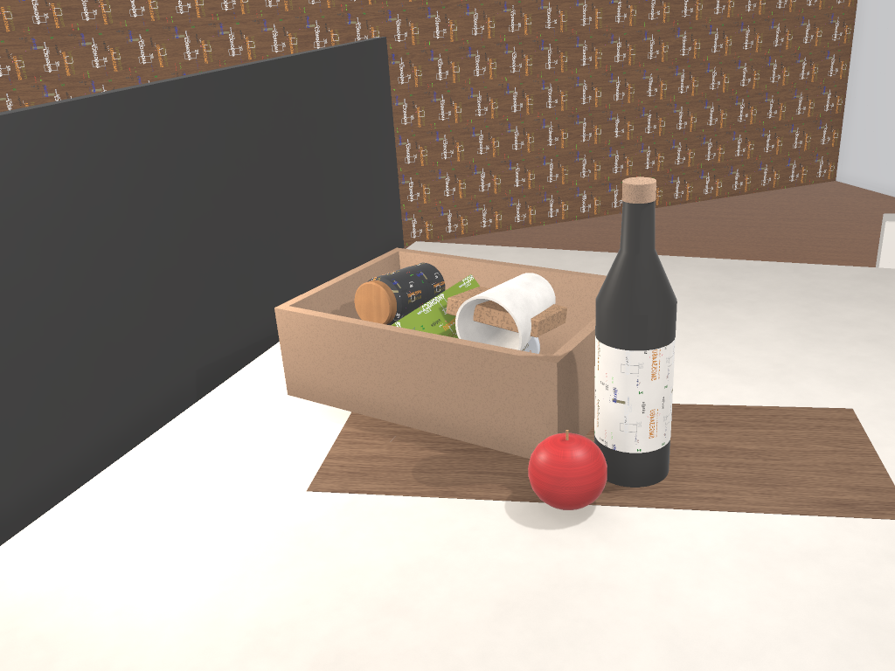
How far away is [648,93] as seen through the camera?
4.191 meters

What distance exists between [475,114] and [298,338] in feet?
10.244

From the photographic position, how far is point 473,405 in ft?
3.018

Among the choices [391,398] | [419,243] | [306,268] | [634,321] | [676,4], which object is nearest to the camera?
[634,321]

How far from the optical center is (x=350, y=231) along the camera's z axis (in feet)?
4.885

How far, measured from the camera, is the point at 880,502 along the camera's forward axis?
31.32 inches

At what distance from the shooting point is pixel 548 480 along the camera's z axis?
30.88 inches

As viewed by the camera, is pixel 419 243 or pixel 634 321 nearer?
pixel 634 321

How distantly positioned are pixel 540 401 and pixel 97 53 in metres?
3.172

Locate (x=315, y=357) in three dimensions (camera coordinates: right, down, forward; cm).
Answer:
(-16.0, 2.7, 102.7)

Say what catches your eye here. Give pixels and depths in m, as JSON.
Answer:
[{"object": "bottle", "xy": [635, 349], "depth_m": 0.785}]

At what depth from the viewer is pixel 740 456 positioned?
0.884 meters

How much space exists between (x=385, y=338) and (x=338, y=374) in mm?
98

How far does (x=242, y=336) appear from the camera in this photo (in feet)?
3.987

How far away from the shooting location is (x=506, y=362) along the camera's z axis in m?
0.874

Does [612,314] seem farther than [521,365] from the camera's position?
No

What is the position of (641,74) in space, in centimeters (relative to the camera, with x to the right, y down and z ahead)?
(95.5, -128.1, 414.4)

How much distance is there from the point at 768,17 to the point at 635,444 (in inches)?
160.59
